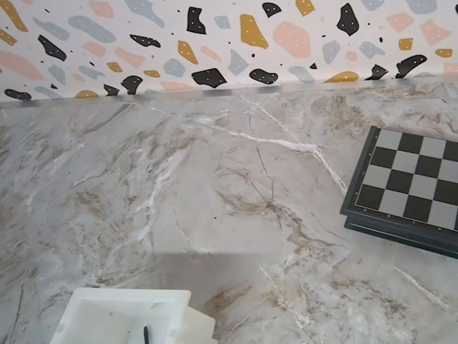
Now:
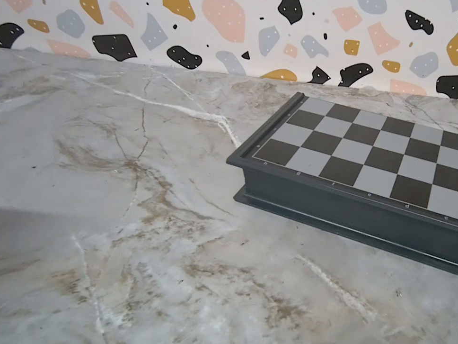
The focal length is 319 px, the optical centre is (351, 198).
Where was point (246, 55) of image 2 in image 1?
[313, 66]
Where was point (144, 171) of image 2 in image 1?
[280, 210]
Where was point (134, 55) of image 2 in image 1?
[224, 81]
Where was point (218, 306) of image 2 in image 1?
[356, 308]
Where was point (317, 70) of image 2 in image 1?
[376, 67]
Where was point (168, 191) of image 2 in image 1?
[301, 226]
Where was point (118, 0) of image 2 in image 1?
[207, 44]
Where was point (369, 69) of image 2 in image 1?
[423, 58]
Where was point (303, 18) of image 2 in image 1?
[359, 29]
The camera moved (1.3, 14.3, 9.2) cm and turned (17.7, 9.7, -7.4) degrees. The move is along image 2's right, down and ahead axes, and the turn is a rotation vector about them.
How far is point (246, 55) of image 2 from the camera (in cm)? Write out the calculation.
In image 1: (313, 66)
Lens distortion: small, but non-square pixels can throw off triangulation
Depth ~ 45.6 cm
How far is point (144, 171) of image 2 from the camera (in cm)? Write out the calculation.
In image 1: (280, 210)
Lens distortion: small
With the camera's turn undone = (280, 210) rotated by (-17.7, -9.7, 7.4) degrees = (206, 302)
Shift in y = 302 - 171 = 131 px
Pixels from centre = 302 - 198 = 104 px
Depth = (focal length * move down - pixels from centre * move ahead) / shift = (319 * 14.3 - 104 * 9.2) / 131 = (4561.7 - 956.8) / 131 = 3604.9 / 131 = 27.5 cm
